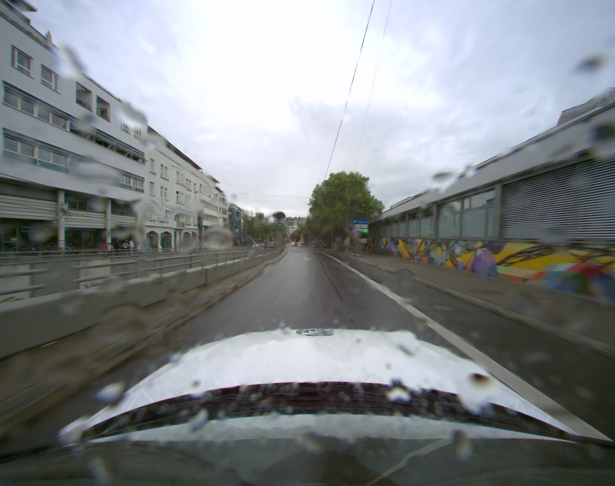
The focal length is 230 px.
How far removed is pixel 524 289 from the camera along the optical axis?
6.91 meters

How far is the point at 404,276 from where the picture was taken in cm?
1048

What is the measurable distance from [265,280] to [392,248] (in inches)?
858

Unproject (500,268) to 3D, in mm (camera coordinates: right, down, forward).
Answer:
(8054, 1109, 9833)

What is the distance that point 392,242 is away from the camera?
28.2 m

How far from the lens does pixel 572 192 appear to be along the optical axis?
282 inches

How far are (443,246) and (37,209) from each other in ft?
107

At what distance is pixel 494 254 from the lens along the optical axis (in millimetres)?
10212

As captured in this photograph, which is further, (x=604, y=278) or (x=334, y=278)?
(x=334, y=278)

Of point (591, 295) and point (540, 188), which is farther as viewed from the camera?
point (540, 188)

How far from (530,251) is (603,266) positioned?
7.22 feet

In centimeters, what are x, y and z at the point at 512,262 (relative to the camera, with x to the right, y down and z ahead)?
(797, 80, 916)

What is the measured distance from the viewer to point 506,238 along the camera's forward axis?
388 inches

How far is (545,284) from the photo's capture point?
25.3 feet

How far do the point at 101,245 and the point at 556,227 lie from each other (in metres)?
32.6

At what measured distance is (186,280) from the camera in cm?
654

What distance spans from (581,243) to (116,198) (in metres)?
36.7

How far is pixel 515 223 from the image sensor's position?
9291 millimetres

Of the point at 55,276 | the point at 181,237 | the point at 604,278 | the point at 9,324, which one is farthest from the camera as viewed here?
the point at 181,237

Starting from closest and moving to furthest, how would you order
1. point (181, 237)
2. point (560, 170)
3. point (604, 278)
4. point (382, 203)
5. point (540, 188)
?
point (604, 278) → point (560, 170) → point (540, 188) → point (382, 203) → point (181, 237)

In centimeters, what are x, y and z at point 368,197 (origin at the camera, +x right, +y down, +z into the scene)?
(820, -632, 3321)

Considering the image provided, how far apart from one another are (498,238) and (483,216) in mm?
1836

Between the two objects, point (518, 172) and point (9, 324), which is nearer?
point (9, 324)
